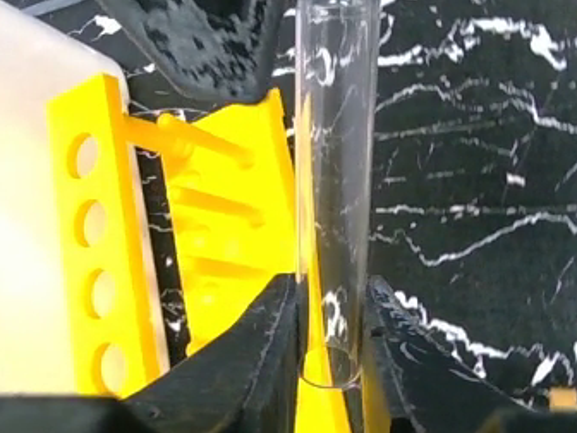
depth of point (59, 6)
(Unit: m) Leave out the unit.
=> 0.477
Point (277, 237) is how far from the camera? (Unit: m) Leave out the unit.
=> 0.338
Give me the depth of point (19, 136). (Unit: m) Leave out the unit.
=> 0.330
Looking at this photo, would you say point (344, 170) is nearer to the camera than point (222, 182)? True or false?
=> True
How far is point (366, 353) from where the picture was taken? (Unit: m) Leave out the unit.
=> 0.120
